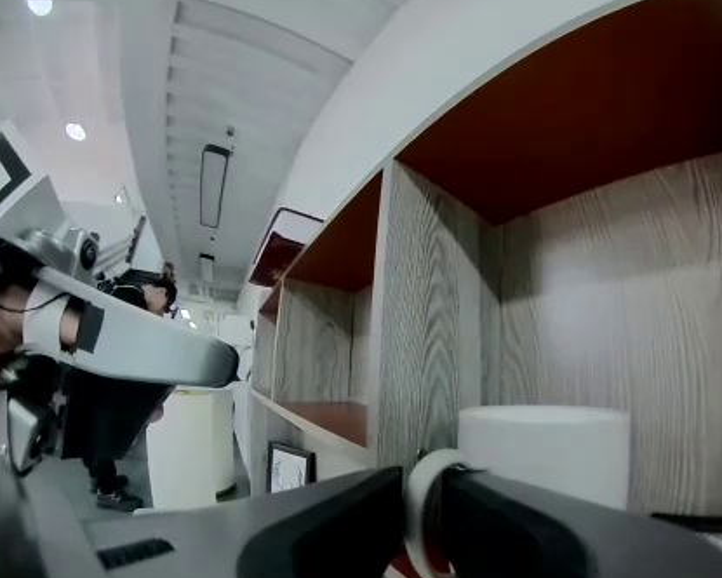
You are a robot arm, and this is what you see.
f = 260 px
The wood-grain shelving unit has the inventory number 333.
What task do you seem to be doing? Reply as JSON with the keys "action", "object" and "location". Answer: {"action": "picking up or placing", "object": "white mug", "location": "wood-grain shelf"}
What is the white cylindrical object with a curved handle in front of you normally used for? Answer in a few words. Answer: Drinking beverages
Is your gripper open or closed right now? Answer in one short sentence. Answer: It is closed around the handle of a white mug.
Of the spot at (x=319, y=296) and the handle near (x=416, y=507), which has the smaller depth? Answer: the handle near (x=416, y=507)
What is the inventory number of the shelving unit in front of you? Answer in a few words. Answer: Number 333
